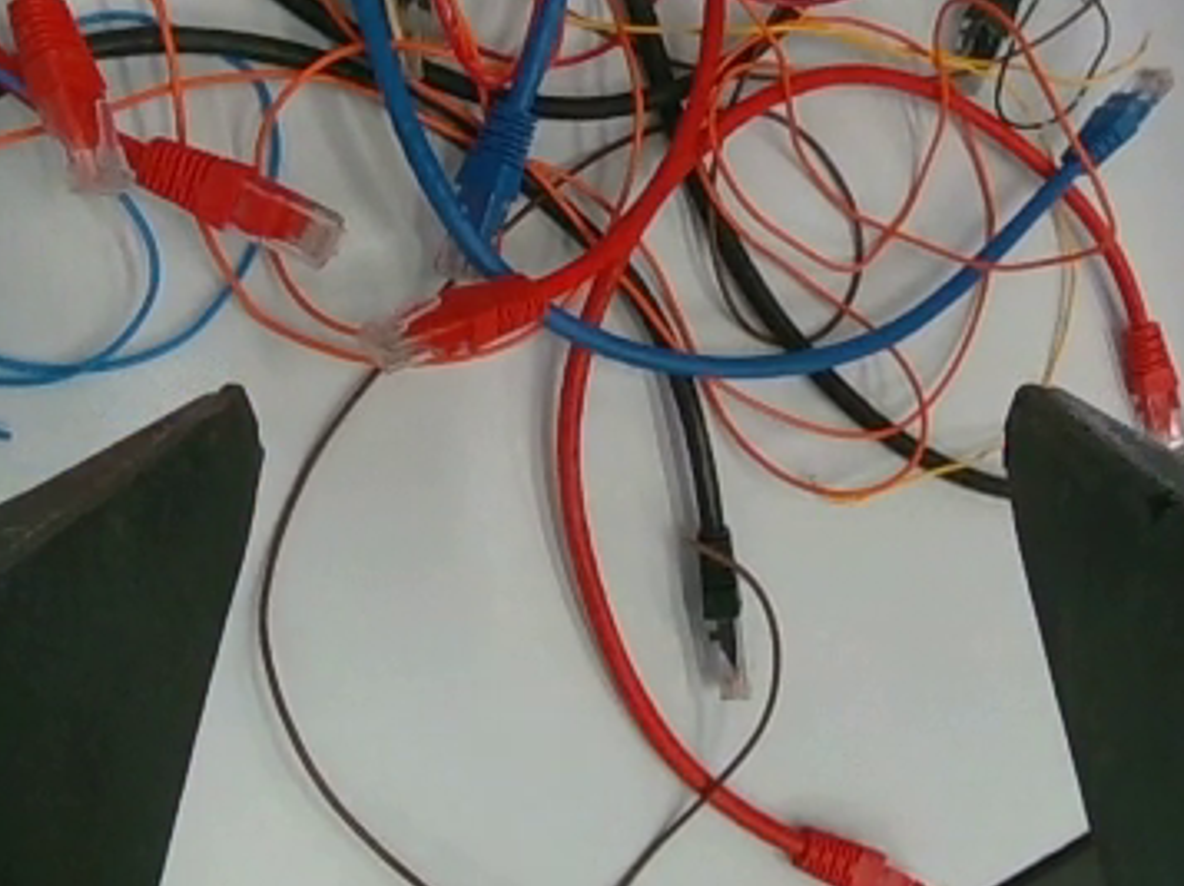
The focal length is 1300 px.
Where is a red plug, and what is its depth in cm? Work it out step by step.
Pixel: (220, 190)
Edges: (131, 160), (340, 236)
Apparent span = sqrt((340 - 131)^2 + (236 - 160)^2) = 222 px
Real span: about 4.6 cm
Depth = focal length * real span / apparent span = 1300 * 4.6 / 222 = 26.9 cm
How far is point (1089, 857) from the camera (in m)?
0.386
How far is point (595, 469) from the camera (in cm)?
33.0
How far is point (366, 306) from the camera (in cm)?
30.8
